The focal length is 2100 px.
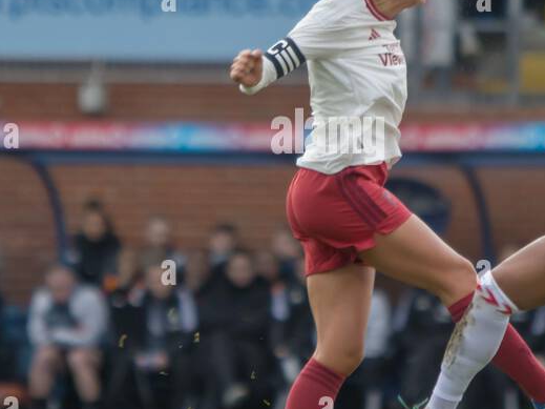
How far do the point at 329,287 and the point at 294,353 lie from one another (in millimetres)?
7653

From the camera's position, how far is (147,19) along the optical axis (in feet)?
56.6

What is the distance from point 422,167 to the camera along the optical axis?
17.2 meters

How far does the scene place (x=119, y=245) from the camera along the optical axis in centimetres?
1646

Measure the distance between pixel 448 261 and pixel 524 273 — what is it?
29 cm

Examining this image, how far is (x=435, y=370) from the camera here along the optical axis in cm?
1527

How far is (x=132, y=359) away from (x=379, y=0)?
8225 mm

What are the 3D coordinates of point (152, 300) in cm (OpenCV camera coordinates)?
(-90, 72, 1587)

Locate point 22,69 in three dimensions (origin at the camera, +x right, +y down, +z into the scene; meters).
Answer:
(-2.11, -1.14, 17.79)

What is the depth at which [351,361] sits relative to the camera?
7727 mm

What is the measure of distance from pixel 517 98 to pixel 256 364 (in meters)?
3.08

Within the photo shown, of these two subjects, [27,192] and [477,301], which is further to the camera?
[27,192]

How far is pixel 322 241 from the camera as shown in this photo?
304 inches

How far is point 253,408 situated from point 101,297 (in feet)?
4.91

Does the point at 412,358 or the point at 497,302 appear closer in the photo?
the point at 497,302

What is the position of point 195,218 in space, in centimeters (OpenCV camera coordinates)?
(-65, 12, 1790)

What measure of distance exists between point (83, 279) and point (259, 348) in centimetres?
164

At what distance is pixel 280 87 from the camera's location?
17215mm

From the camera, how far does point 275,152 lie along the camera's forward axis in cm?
1602

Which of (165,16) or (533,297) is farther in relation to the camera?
(165,16)

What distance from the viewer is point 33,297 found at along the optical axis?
17.7 m
